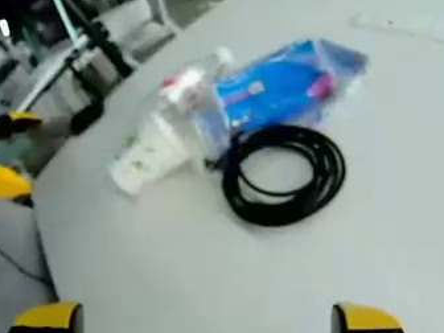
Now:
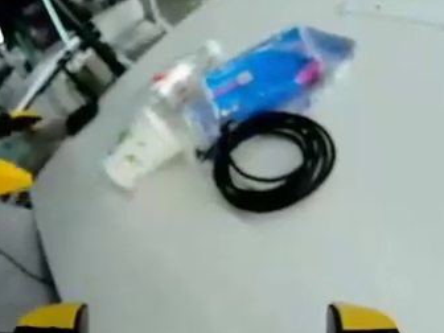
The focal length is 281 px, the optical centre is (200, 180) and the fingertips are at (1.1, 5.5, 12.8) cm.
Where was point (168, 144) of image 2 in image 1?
[176, 151]
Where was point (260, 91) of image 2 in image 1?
[272, 103]
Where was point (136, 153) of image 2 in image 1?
[144, 160]
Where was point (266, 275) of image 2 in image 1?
[272, 288]
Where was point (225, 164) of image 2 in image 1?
[234, 175]
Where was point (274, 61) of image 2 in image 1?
[286, 73]
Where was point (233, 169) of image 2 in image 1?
[242, 180]
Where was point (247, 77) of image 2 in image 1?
[259, 87]
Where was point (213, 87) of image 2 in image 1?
[224, 96]
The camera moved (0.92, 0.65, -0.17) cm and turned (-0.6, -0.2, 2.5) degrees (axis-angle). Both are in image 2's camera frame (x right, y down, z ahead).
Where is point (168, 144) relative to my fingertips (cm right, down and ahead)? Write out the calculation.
Same point in image 1: (176, 151)
Lens distortion: small
Without the rotation = (176, 151) rotated by (0.6, 0.2, -2.5) degrees = (176, 149)
Parallax in x = 176 - 168 = 8 px, too small to triangulate
Depth by eye: about 30.0 cm
Right of the camera = (x - centre x) * depth / focal length = (168 - 200) * 30.0 / 281 = -3.4 cm
Down from the camera = (y - centre y) * depth / focal length = (144 - 180) * 30.0 / 281 = -3.8 cm
Offset = (right, down, depth) - fingertips = (-3.4, -3.8, 30.0) - (1.1, 5.5, 12.8) = (-4.5, -9.3, 17.2) cm
Would closing now pinch that exact spot? no
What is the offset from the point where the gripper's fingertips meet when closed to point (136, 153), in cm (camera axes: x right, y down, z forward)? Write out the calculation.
Same point in image 1: (144, 160)
Lens distortion: small
Without the rotation = (144, 160) rotated by (0.6, 0.2, -2.5) degrees = (144, 159)
Parallax in x = 144 - 136 = 8 px, too small to triangulate
Depth by eye: about 30.2 cm
Right of the camera = (x - centre x) * depth / focal length = (136 - 200) * 30.2 / 281 = -6.9 cm
Down from the camera = (y - centre y) * depth / focal length = (153 - 180) * 30.2 / 281 = -2.9 cm
Offset = (right, down, depth) - fingertips = (-6.9, -2.9, 30.2) - (1.1, 5.5, 12.8) = (-8.0, -8.4, 17.4) cm
Would closing now pinch that exact spot? no
